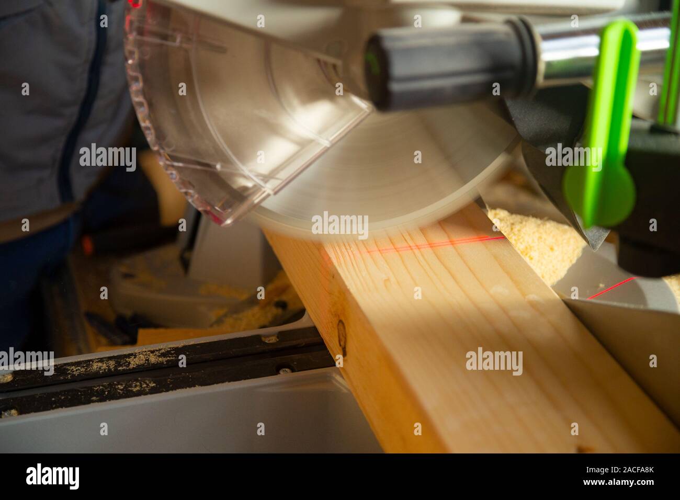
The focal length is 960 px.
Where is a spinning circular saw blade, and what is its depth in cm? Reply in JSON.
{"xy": [397, 170], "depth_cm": 50.0}
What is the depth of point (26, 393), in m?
0.539
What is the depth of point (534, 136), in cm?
47.7
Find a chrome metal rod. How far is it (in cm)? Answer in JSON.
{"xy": [585, 46], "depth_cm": 36.8}
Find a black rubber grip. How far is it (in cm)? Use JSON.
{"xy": [450, 64], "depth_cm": 34.8}
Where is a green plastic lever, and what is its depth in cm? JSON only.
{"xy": [607, 133], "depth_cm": 38.1}
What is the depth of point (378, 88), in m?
0.349
